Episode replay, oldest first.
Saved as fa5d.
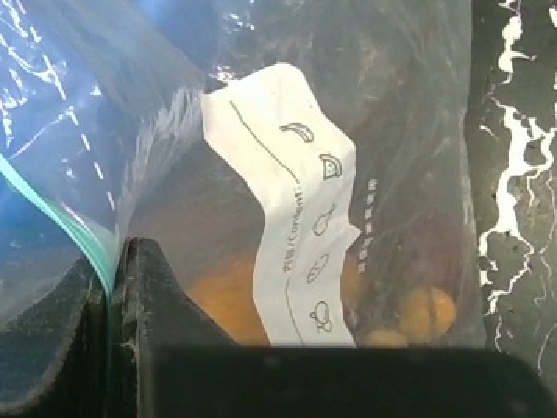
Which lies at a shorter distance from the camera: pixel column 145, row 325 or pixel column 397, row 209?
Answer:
pixel column 145, row 325
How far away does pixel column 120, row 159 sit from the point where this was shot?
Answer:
0.121 m
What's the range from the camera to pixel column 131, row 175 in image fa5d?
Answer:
0.124 m
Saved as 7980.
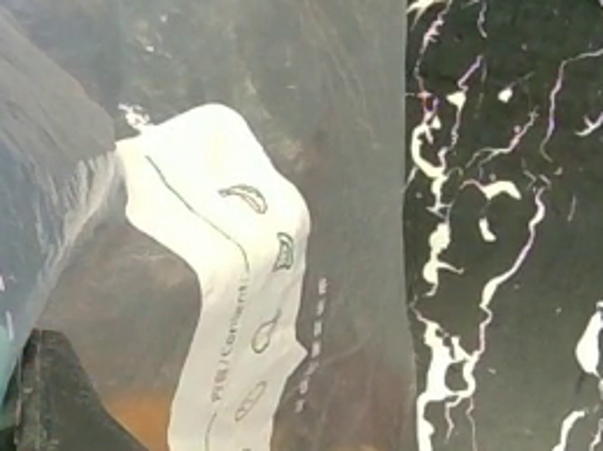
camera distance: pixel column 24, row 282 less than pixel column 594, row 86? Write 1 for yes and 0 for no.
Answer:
1
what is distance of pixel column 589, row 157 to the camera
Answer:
0.479 m
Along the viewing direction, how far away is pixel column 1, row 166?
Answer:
0.129 m
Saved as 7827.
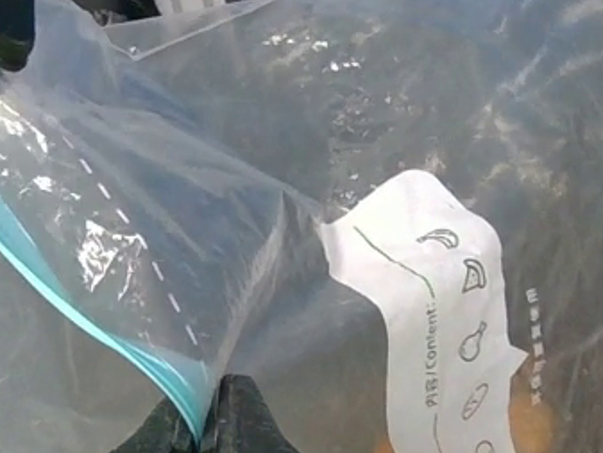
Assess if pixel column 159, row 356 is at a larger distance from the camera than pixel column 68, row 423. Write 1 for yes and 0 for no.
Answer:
0
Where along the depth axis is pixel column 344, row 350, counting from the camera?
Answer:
0.164 m
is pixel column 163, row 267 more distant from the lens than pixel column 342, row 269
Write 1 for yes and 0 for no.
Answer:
0
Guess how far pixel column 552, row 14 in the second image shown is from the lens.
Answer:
0.508 m
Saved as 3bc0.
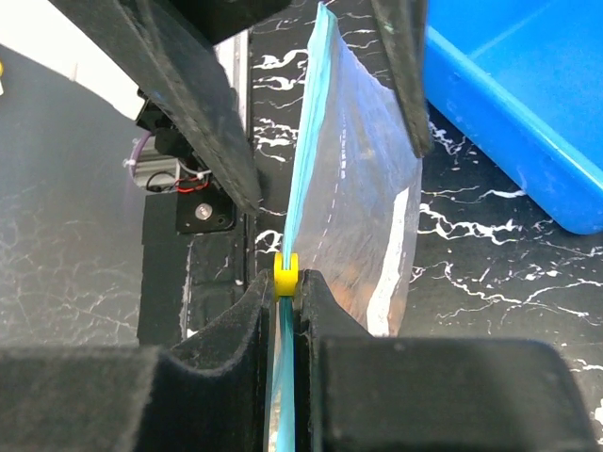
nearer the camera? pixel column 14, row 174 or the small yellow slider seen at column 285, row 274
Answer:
the small yellow slider seen at column 285, row 274
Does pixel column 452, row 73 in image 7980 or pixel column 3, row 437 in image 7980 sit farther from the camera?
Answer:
pixel column 452, row 73 in image 7980
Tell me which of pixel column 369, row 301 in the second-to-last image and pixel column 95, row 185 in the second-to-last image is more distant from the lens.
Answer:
pixel column 369, row 301 in the second-to-last image
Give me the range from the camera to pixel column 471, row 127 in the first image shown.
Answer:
0.360 m
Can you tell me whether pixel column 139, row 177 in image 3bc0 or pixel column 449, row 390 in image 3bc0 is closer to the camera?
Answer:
pixel column 449, row 390 in image 3bc0
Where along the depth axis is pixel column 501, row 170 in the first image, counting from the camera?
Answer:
0.354 m
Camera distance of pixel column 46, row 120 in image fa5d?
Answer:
0.111 m
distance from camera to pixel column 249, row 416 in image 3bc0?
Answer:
0.069 m
